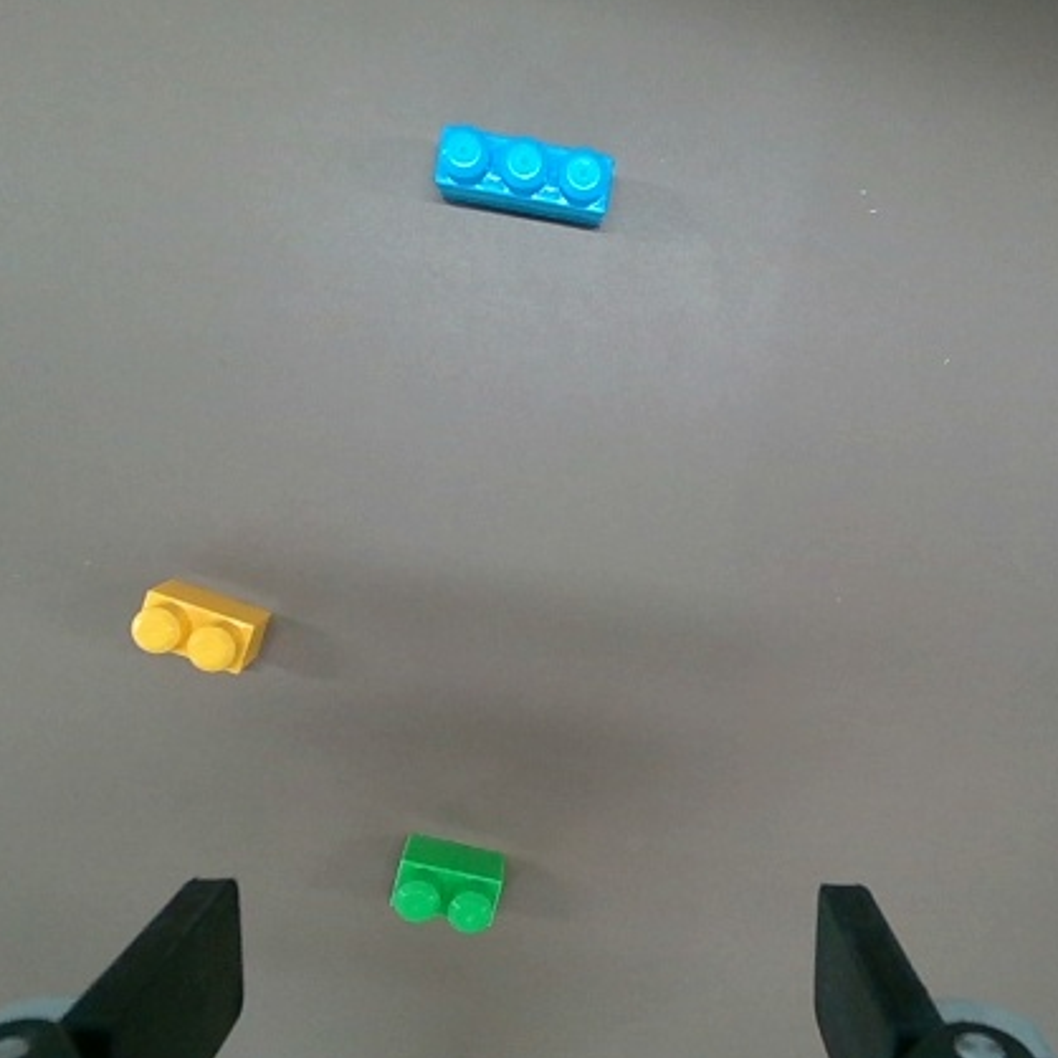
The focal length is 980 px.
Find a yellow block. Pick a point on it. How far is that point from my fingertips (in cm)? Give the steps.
Where the fingertips would meet: at (533, 907), depth ≈ 16.4 cm
Yellow block: at (203, 628), depth ≈ 54.5 cm
Forward = object depth - fingertip depth = 54.5 - 16.4 = 38.1 cm
Right of the fingertips ≈ -20.8 cm
Down from the fingertips ≈ -1.1 cm
Straight-line distance = √(forward² + right² + down²) = √(38.1² + (-20.8)² + (-1.1)²) = 43.4 cm
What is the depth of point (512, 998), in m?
0.643
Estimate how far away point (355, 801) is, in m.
0.615
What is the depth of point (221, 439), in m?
0.576
